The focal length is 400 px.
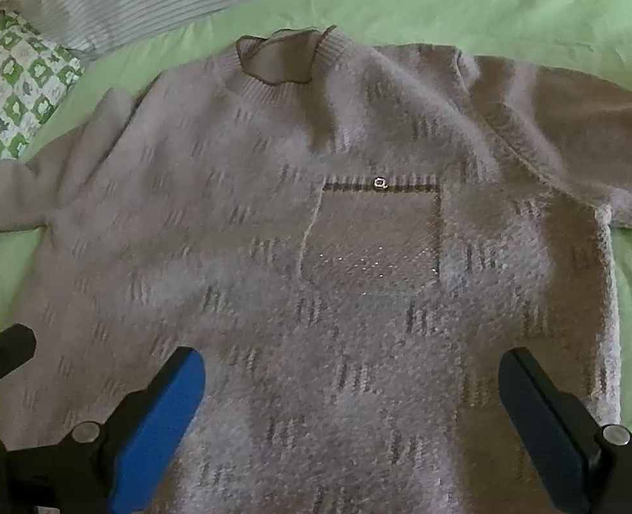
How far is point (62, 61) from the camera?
47.3cm

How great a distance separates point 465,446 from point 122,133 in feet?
1.278

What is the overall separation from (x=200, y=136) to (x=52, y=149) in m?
0.258

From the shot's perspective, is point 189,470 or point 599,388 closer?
point 599,388

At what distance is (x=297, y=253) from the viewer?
0.237 meters

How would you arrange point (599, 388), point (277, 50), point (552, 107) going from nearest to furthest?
point (599, 388), point (552, 107), point (277, 50)

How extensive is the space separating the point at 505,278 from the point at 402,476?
0.365 ft

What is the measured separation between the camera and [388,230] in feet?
0.748

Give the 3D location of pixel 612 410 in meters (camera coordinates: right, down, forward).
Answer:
(0.127, 0.069, 0.129)

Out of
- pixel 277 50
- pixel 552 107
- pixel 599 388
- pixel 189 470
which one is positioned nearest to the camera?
pixel 599 388

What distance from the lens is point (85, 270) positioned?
288 millimetres

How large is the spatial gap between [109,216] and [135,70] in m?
0.231

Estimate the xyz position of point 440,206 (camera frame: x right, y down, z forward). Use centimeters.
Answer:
(7.3, -3.0, 22.6)

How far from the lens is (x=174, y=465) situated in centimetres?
18.4

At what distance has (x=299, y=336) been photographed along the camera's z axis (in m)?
0.210

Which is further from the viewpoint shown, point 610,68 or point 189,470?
point 610,68

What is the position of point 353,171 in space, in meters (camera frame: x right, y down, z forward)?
(0.025, -0.057, 0.261)

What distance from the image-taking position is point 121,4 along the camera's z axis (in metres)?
0.405

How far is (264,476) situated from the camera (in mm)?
172

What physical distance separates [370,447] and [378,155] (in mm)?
184

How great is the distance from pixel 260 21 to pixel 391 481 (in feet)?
1.442

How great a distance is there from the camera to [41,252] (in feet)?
1.066

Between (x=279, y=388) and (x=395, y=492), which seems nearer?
(x=395, y=492)
